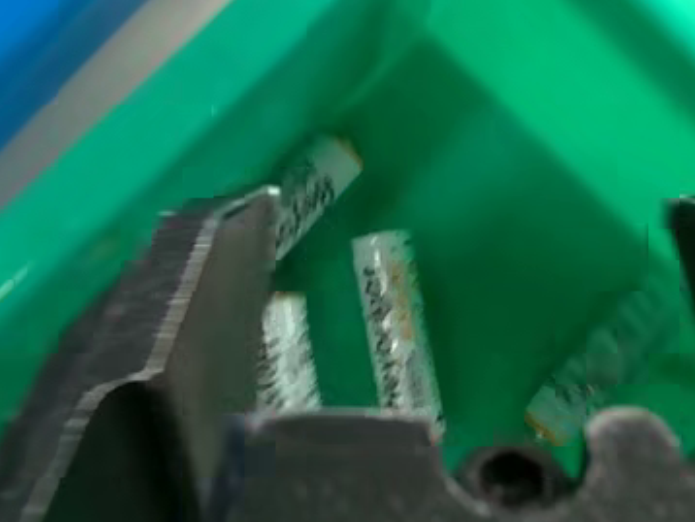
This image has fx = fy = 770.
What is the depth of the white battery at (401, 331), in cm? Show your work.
Physical size: about 1.4 cm
Opposite edges: (367, 338), (424, 327)
Size in the image = sqrt((424 - 367)^2 + (338 - 327)^2) = 58 px
Distance from the camera = focal length * physical size / size in the image = 770 * 1.4 / 58 = 18.6 cm
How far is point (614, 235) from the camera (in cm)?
20.2
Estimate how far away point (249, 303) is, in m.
0.088
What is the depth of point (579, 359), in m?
0.193
